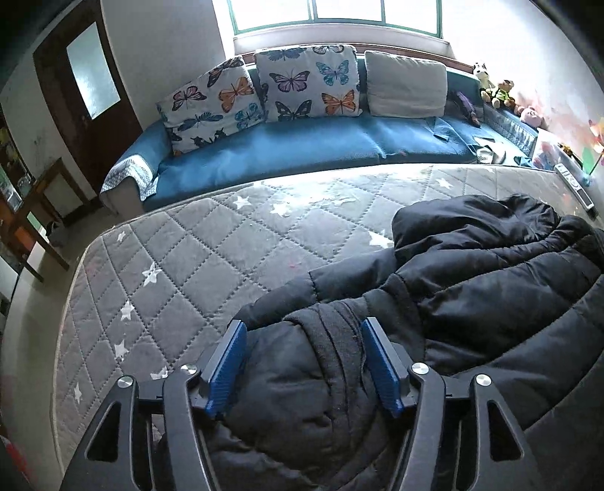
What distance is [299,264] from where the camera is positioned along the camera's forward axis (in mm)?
196

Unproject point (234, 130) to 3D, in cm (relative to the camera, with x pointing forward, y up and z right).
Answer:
(119.5, 79.3, -40.6)

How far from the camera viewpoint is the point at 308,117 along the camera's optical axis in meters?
1.20

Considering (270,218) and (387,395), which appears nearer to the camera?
(387,395)

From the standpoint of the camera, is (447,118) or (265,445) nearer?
(265,445)

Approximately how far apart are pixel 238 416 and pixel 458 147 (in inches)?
54.37

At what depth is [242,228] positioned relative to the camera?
0.23 meters

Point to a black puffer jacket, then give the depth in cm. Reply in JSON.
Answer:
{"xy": [471, 272], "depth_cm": 12.9}

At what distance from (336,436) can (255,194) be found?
248 millimetres

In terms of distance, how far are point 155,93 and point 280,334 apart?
1.88 m

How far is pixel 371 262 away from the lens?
174mm

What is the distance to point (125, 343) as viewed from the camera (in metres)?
0.17

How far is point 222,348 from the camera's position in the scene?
0.302 ft

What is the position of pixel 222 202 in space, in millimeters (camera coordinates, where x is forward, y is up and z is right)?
(261, 71, -95)

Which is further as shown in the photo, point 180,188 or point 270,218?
point 180,188

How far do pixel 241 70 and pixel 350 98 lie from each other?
69.3cm

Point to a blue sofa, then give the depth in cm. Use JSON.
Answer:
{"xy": [302, 147], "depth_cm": 97.1}

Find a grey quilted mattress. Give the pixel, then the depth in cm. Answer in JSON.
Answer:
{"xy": [181, 264], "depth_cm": 21.6}

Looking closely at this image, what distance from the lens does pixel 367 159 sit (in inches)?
35.55

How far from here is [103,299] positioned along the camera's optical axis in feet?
0.67
